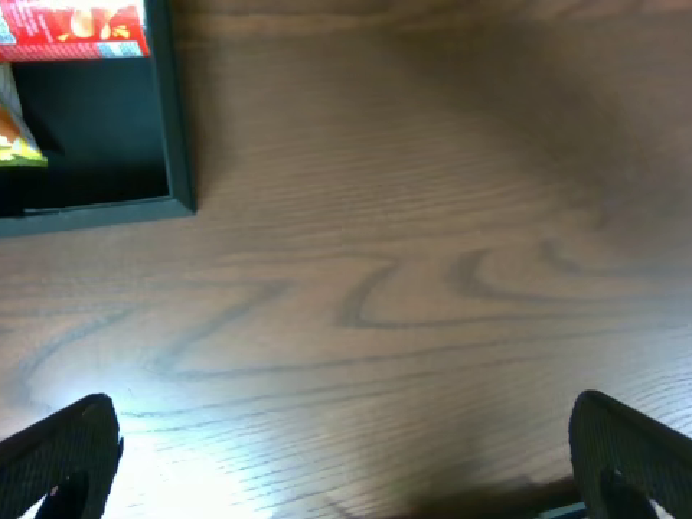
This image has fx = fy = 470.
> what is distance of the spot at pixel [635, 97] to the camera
Estimated at 40.2cm.
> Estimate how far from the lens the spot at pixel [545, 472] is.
Around 38.2cm.
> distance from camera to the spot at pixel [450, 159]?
About 37.0cm from the camera.
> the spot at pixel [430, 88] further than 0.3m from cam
yes
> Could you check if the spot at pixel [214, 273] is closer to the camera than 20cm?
no
